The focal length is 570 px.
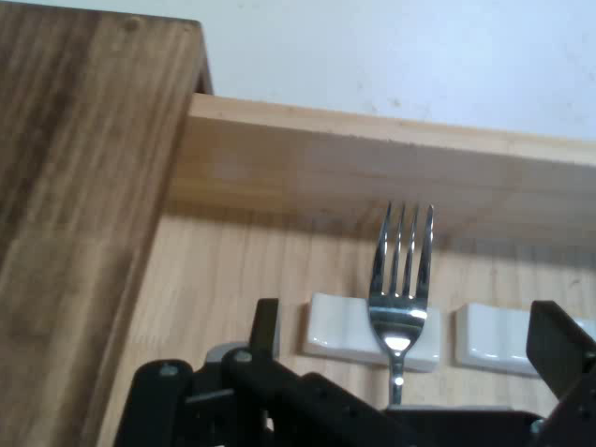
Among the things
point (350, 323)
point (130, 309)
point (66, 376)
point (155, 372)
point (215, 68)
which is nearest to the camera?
point (155, 372)

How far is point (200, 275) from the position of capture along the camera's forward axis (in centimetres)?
33.7

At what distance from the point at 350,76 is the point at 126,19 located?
8.31 inches

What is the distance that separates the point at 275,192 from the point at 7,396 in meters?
0.180

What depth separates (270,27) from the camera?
0.472 m

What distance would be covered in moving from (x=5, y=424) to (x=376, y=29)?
39.9cm

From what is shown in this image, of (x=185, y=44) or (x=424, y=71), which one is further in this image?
(x=424, y=71)

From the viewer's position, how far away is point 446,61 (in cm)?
46.1

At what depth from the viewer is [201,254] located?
344mm

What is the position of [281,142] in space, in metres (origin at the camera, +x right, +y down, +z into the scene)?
(-0.008, -0.042, 0.292)

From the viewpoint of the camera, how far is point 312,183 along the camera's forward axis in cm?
32.3

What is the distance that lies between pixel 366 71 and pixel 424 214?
168 mm

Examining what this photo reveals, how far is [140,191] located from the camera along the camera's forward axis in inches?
9.42

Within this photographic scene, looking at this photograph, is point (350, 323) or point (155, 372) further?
point (350, 323)

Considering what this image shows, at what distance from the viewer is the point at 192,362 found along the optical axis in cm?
31.1

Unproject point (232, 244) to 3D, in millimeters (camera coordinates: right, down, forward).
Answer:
(-40, 13, 348)

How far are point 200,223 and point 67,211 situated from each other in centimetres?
12.5

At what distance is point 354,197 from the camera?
0.331 m

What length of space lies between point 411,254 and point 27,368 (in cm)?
19.5

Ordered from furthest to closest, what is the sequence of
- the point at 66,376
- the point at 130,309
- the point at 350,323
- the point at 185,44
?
the point at 350,323, the point at 185,44, the point at 130,309, the point at 66,376

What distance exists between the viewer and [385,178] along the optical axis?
0.311 m

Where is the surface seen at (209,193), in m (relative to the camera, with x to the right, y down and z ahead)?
(-0.054, -0.018, 0.347)

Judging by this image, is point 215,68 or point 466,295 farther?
point 215,68
